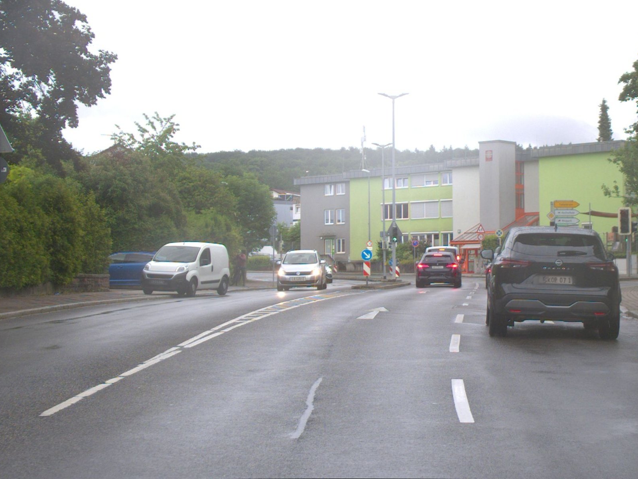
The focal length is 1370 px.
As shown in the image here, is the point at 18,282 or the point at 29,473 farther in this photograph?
the point at 18,282

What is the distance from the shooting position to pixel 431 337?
19.0 meters

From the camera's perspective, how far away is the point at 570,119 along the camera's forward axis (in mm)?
73937

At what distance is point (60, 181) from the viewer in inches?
1704

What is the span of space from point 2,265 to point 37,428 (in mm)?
23402

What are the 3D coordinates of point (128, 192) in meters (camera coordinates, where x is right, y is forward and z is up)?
(-7.22, 51.87, 1.77)

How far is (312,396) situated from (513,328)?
7.12m

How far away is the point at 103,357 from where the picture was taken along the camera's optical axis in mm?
16065

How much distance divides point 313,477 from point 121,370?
638cm

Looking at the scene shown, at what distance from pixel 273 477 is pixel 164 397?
3.98m

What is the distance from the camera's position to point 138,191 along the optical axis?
2050 inches

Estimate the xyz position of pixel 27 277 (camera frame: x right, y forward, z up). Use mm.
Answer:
(-7427, 34945, -964)

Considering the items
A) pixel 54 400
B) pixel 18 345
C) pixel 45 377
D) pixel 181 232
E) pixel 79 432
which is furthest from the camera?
pixel 181 232

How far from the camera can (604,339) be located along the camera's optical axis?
62.1 ft

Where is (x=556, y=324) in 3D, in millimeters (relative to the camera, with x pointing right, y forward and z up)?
(3244, 18667, -1154)

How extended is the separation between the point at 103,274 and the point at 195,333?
23.9 meters

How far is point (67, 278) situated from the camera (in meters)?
39.0

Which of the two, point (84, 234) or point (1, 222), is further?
point (84, 234)

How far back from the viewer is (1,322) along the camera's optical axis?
80.7 ft

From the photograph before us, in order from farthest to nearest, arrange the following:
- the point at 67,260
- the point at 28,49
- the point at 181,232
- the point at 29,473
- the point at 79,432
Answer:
1. the point at 181,232
2. the point at 67,260
3. the point at 28,49
4. the point at 79,432
5. the point at 29,473

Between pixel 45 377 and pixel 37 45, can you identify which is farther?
pixel 37 45

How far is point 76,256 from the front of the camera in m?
38.8

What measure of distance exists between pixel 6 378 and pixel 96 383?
46.7 inches
